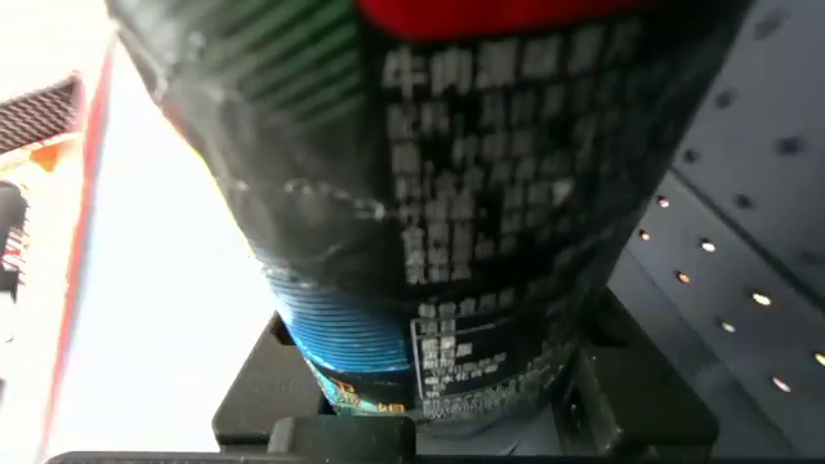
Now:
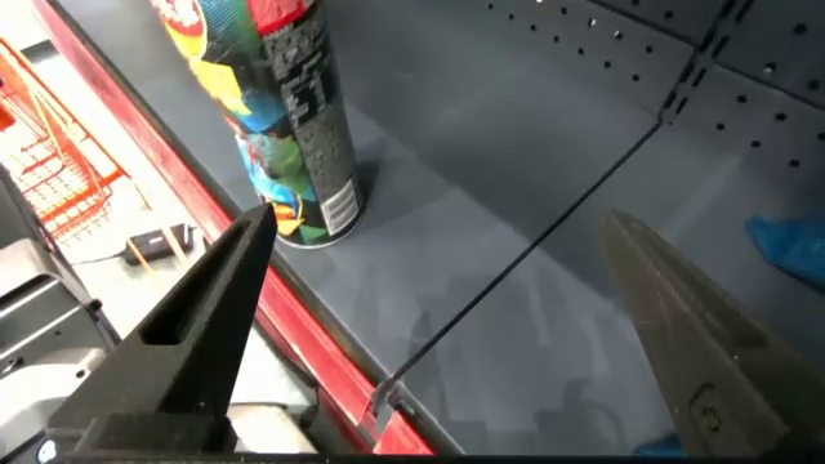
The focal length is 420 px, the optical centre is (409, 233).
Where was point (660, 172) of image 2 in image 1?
out of view
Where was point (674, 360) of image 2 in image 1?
on the gripper
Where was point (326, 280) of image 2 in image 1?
out of view
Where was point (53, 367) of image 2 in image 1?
out of view
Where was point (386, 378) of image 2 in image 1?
out of view
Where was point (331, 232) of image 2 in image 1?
out of view
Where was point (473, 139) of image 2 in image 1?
out of view
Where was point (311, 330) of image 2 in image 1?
out of view
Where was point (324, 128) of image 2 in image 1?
moved
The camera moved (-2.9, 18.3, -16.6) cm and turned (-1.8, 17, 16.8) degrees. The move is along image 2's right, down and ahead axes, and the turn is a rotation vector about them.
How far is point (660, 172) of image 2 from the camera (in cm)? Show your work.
Match in image 1: out of view, so can't triangulate
Estimated depth: about 29.6 cm
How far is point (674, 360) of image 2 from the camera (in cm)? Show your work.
Match in image 1: it moves with the camera, so can't triangulate
Estimated depth: about 8.7 cm
